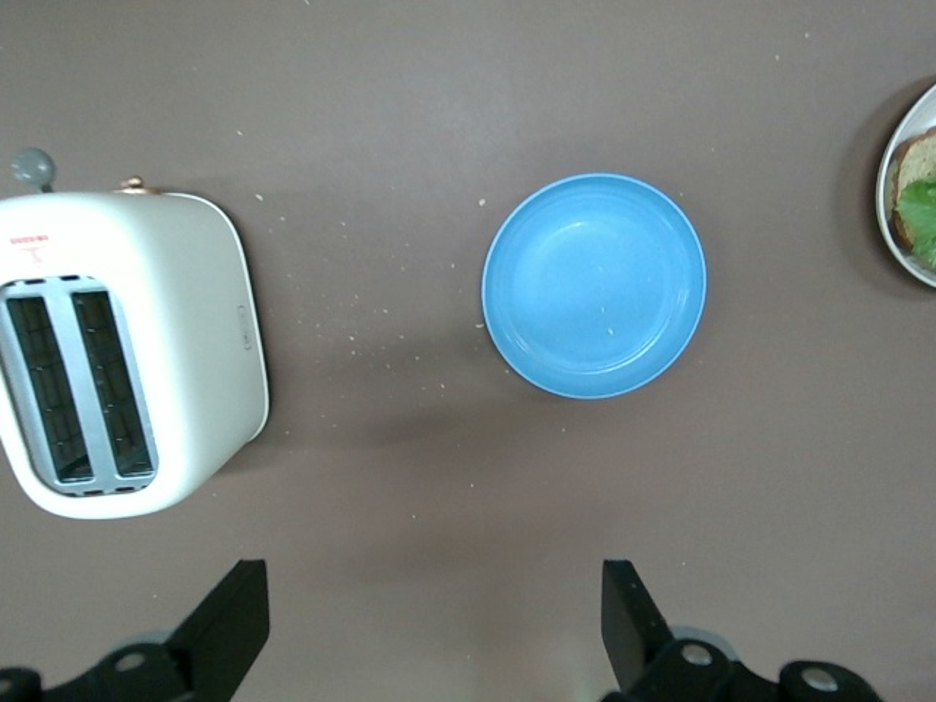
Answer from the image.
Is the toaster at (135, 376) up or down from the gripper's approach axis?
Up

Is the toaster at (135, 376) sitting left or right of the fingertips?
Left

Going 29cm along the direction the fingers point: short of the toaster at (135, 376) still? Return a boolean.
False

